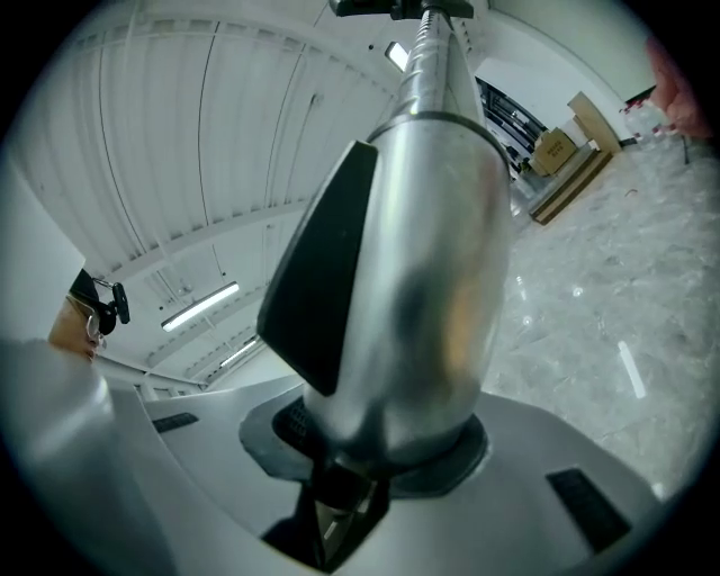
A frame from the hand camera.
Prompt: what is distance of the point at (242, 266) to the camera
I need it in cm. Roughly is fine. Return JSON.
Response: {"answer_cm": 237}

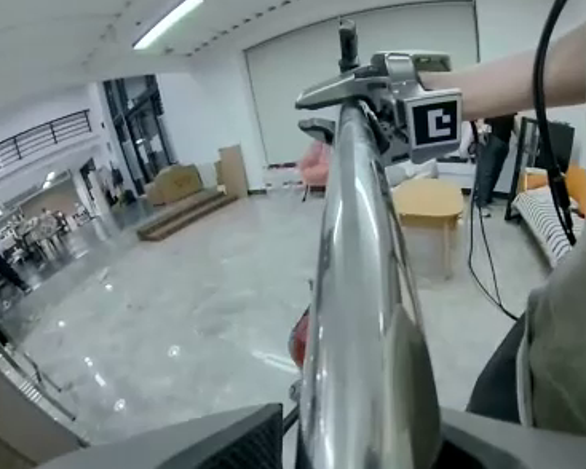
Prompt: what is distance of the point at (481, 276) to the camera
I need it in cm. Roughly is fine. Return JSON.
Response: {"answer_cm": 131}

